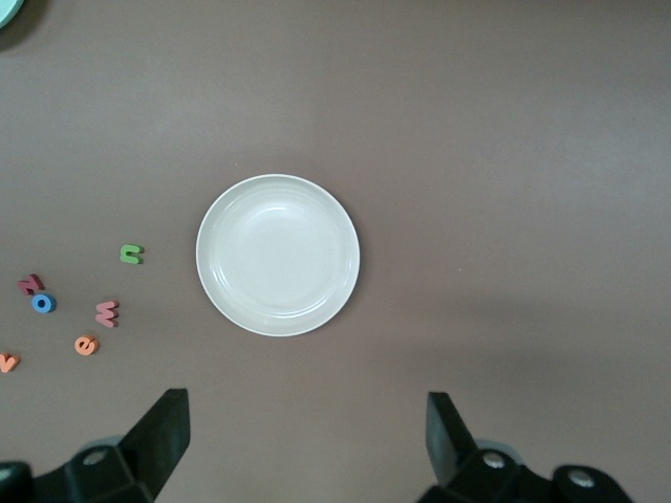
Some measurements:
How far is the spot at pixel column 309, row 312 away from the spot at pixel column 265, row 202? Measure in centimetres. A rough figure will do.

15

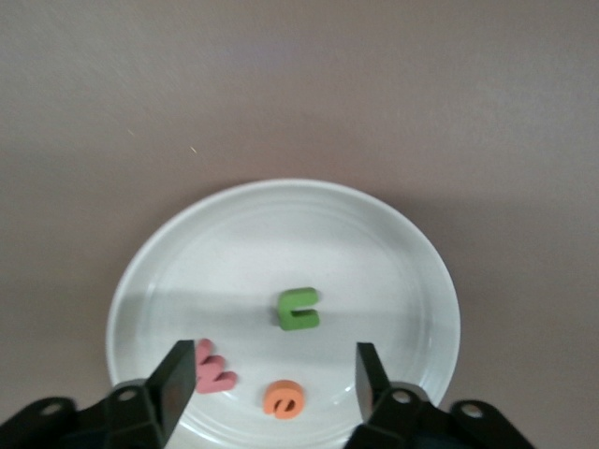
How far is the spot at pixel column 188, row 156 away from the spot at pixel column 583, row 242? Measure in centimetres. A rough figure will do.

25

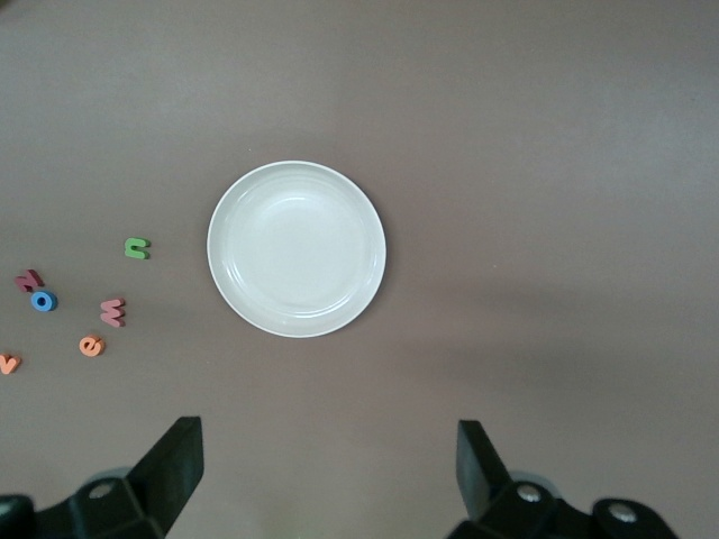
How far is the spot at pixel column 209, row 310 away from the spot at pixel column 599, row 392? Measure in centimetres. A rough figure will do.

49

